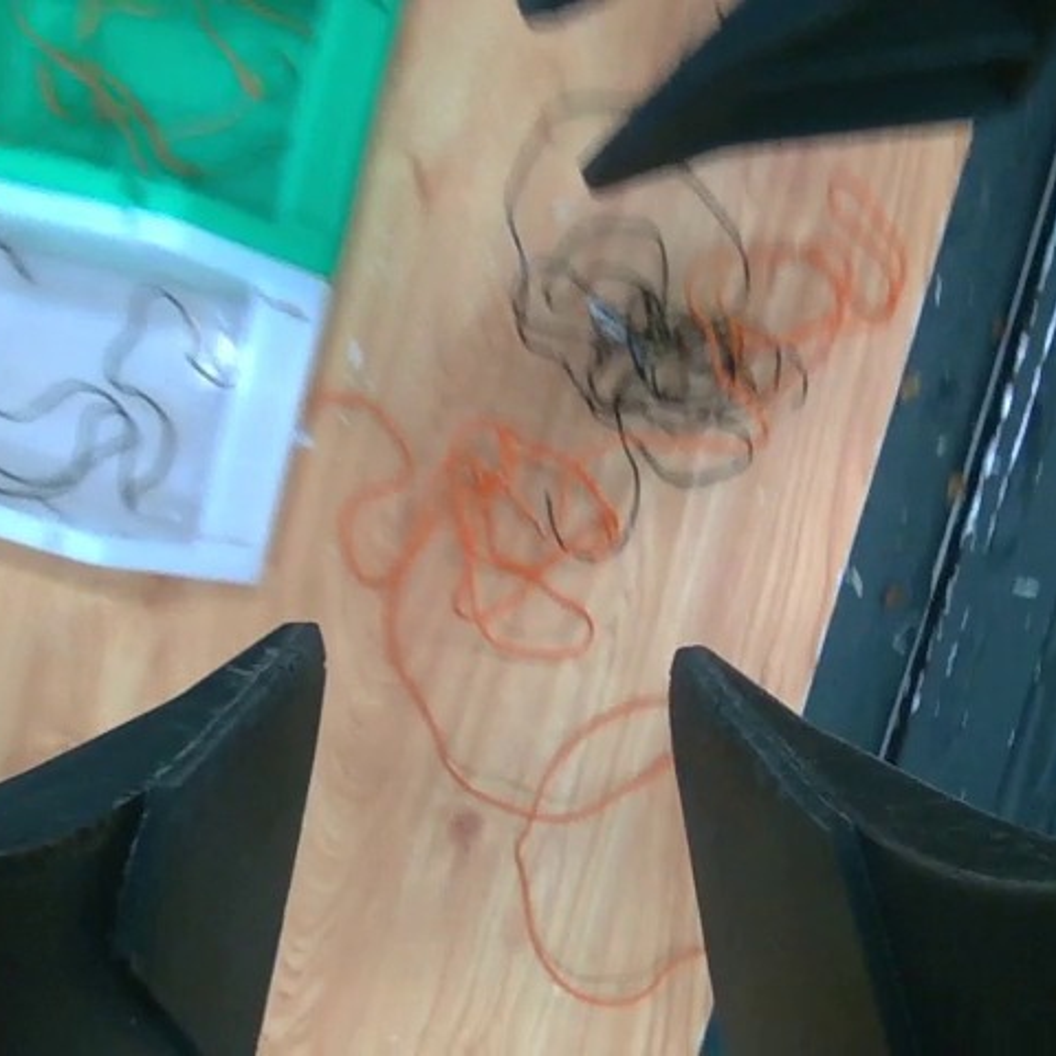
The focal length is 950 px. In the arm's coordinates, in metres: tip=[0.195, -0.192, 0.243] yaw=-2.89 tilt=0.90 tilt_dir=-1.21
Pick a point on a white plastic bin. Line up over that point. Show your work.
White plastic bin: pixel (38, 357)
Spot straight below the gripper: (579, 595)
Gap right in the image ≈ -0.229 m
Gap up in the image ≈ 0.096 m
Image right, in the arm's axes = (cos(yaw), sin(yaw)) = (cos(-2.89), sin(-2.89)) = (-0.969, -0.249)
Image up, in the arm's axes = (-sin(yaw), cos(yaw)) = (0.249, -0.969)
Move = gap right × image right + gap up × image up = -0.229 × (-0.969, -0.249) + 0.096 × (0.249, -0.969) = (0.246, -0.036) m
New position = tip + move = (0.195, -0.192) + (0.246, -0.036) = (0.441, -0.228) m
Distance to move = √(0.246² + (-0.036)²) = 0.249 m
Already lined up (within 0.02 m)? 0.249 ≥ 0.02, so no
